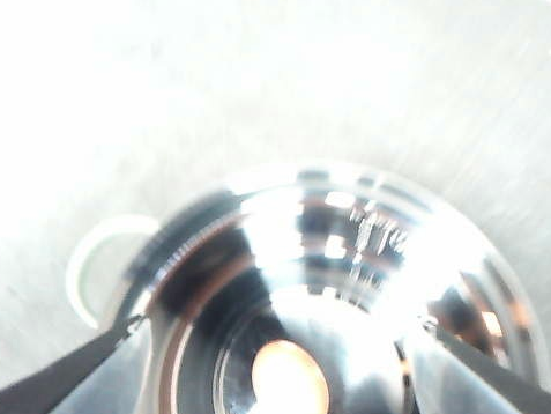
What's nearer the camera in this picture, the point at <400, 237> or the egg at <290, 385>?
point at <400, 237>
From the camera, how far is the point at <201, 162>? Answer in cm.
46.8
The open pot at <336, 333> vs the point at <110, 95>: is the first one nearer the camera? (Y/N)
Y
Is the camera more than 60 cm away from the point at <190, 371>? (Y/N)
N
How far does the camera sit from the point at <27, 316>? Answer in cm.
42.3
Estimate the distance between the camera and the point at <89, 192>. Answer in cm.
46.3
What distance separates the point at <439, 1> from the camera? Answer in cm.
51.5
